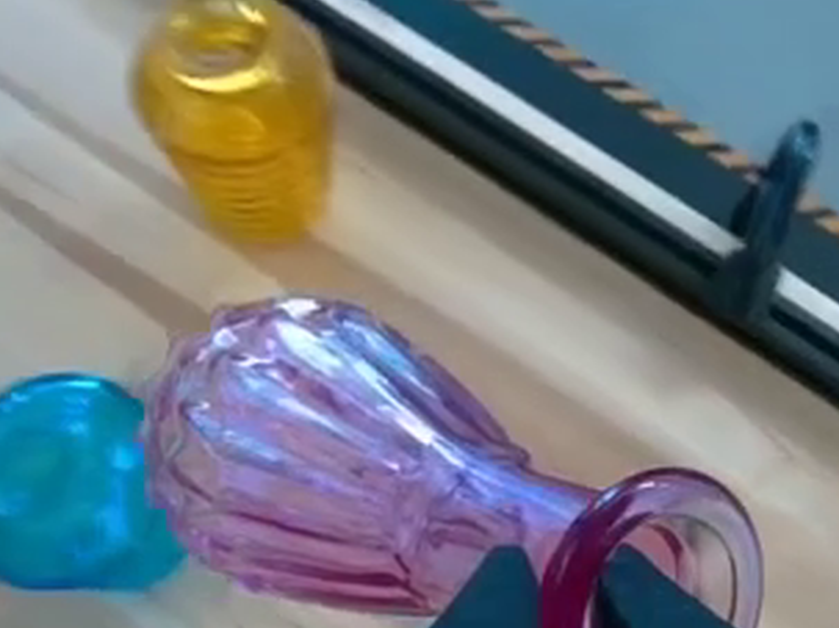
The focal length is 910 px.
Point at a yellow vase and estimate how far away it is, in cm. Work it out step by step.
Location: (228, 62)
Opposite edges: (137, 107), (328, 107)
Apparent size = 328 - 137 = 191 px
Physical size ≈ 6.8 cm
Distance = focal length · physical size / apparent size = 910 · 6.8 / 191 = 32.4 cm
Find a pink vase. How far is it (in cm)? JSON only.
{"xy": [347, 482], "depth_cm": 14.3}
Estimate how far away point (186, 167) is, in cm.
33.7
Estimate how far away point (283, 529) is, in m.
0.15
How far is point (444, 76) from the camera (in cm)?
41.3
